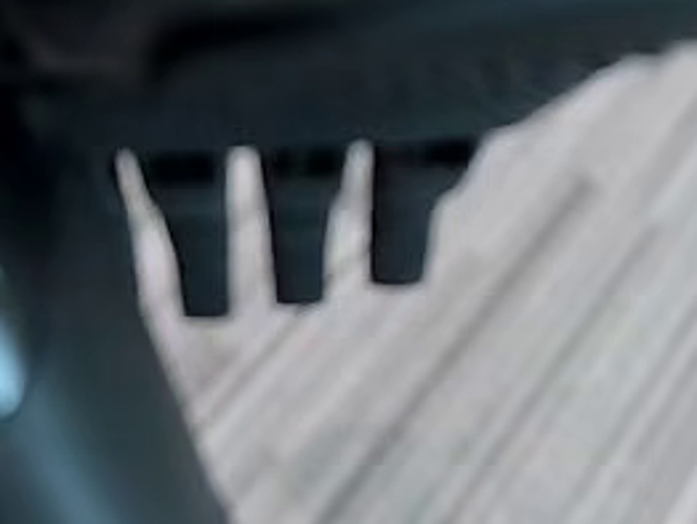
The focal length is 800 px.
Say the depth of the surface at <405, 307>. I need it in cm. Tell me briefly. The distance from the camera to the surface at <405, 307> is 65.5 cm.
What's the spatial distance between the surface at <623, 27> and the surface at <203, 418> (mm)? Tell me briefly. The surface at <203, 418> lies at a distance from the surface at <623, 27> of about 542 mm.
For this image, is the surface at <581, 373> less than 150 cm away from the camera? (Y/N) Y
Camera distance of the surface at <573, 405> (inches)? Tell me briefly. Along the camera's viewing axis, the surface at <573, 405> is 25.7 in out.
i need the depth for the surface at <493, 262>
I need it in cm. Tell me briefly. The z-distance from the camera to the surface at <493, 262> is 69.3 cm.
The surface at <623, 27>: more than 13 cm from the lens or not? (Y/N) N
